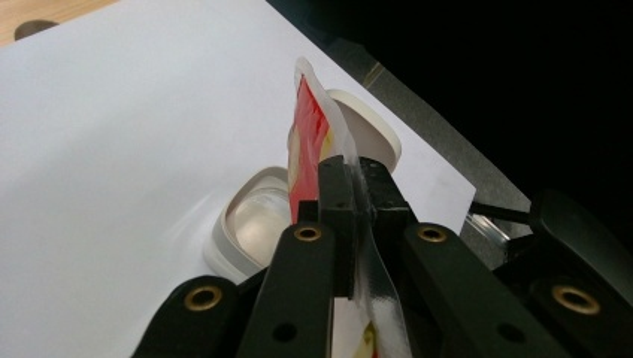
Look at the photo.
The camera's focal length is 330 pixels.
(1) Tell me how far into the scene the open white lidded box at pixel (245, 230) sits, measured from the camera.
Solution: 321mm.
(2) Am I right that the spot at pixel (239, 155) is closer to the camera than the spot at pixel (509, 249), or not?
Solution: Yes.
(3) what is the distance from camera to the spot at pixel (266, 39) minus the distance to the spot at pixel (108, 161)
Solution: 137mm.
(4) Between the spot at pixel (79, 249) and the spot at pixel (72, 36), which is at greater depth?
Solution: The spot at pixel (72, 36).
(5) Is the spot at pixel (251, 100) nearer than 680mm to the camera or not?
Solution: Yes.
(6) How far is the open white lidded box at pixel (245, 230) located from the spot at pixel (108, 161)?
Solution: 140mm.
